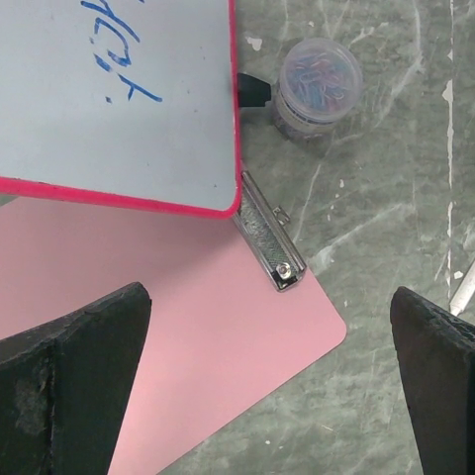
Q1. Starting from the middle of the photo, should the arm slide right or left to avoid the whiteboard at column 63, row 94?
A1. Right

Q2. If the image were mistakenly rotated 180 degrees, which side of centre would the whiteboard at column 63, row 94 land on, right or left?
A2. Right

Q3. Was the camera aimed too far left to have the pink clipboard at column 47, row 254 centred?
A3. No

